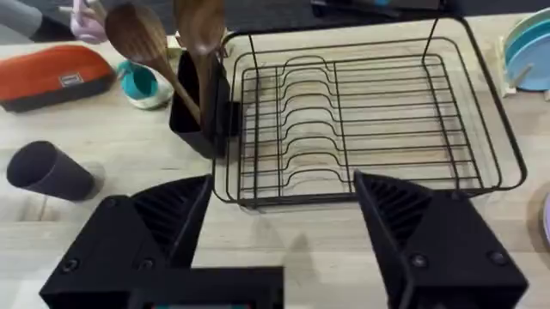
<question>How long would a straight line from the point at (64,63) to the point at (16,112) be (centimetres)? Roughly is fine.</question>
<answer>Roughly 17 cm in a straight line.</answer>
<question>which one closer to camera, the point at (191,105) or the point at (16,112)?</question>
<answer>That would be the point at (191,105).</answer>
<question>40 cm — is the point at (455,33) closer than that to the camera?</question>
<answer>No</answer>
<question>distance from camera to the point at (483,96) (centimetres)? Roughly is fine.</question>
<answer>Estimated at 54 cm.</answer>
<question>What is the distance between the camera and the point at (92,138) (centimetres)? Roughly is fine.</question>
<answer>The camera is 59 cm from the point at (92,138).</answer>
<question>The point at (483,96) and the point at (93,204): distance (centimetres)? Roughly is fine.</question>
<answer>69 cm or so.</answer>
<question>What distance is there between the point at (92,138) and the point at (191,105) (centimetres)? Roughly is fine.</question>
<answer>roughly 26 cm</answer>
